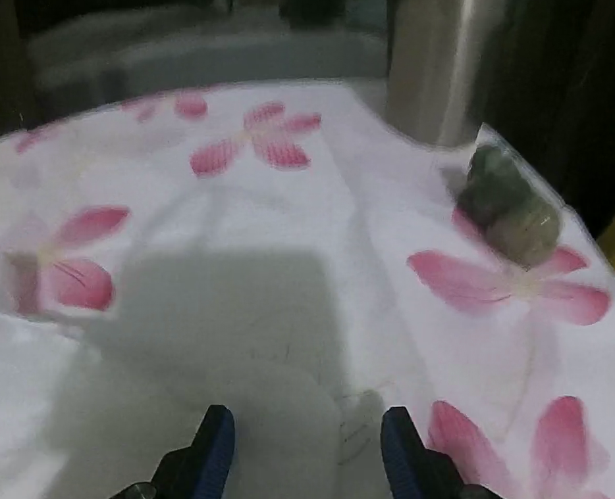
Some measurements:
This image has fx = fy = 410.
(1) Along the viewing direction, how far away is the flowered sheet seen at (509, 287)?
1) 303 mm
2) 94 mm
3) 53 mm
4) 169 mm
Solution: 4
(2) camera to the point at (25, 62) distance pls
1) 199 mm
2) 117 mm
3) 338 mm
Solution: 3
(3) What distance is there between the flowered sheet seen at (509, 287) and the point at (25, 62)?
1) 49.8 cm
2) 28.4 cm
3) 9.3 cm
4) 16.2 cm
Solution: 1
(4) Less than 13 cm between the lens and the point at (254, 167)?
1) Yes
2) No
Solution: 2
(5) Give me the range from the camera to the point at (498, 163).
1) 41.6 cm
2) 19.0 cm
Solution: 2
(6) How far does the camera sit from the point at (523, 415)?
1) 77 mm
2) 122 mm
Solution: 2
